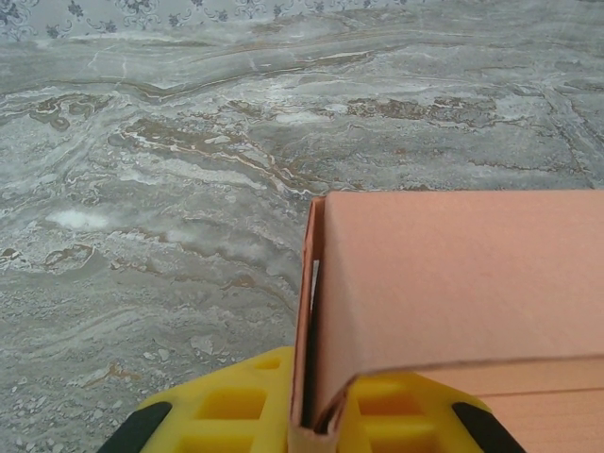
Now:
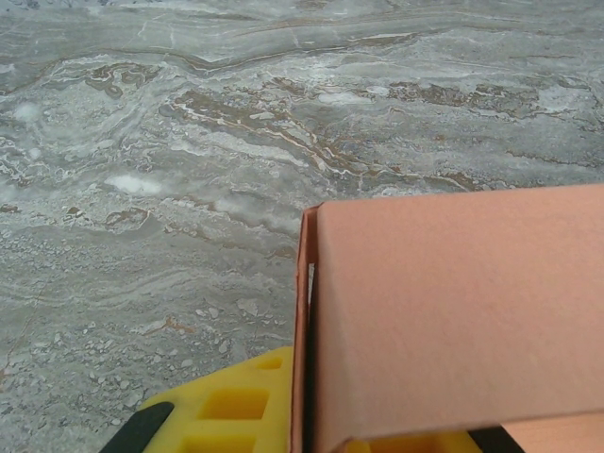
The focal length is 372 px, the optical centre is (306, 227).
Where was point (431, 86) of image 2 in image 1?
[390, 101]
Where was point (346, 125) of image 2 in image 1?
[305, 144]
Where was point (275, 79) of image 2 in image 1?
[231, 103]
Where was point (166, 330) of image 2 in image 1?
[109, 379]
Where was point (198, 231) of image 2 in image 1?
[148, 265]
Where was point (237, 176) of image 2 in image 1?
[191, 203]
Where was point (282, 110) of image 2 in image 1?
[238, 133]
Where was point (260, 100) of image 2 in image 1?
[215, 124]
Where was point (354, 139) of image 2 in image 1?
[313, 157]
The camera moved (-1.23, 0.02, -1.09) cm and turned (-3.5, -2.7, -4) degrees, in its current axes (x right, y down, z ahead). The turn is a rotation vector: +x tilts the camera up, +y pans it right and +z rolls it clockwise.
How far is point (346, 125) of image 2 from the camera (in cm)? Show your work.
Same point in image 1: (305, 144)
Lens distortion: small
Without the rotation = (305, 144) rotated by (3.5, 2.7, 4) degrees = (329, 120)
Shift in x = 329 - 346 = -17 px
Pixels from centre = 329 - 306 = 23 px
Depth = (focal length * move right - pixels from centre * move ahead) / shift = (372 * (-1.23) - 23 * (-1.09)) / (-17) = (-457.56 - (-25.07)) / (-17) = -432.49 / (-17) = 25.4 cm
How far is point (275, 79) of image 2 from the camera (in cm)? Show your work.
Same point in image 1: (231, 103)
Lens distortion: small
Without the rotation = (231, 103) rotated by (3.5, 2.7, 4) degrees = (257, 74)
Shift in x = 257 - 275 = -18 px
Pixels from centre = 257 - 306 = -49 px
Depth = (focal length * move right - pixels from centre * move ahead) / shift = (372 * (-1.23) - (-49) * (-1.09)) / (-18) = (-457.56 - 53.41) / (-18) = -510.97 / (-18) = 28.4 cm
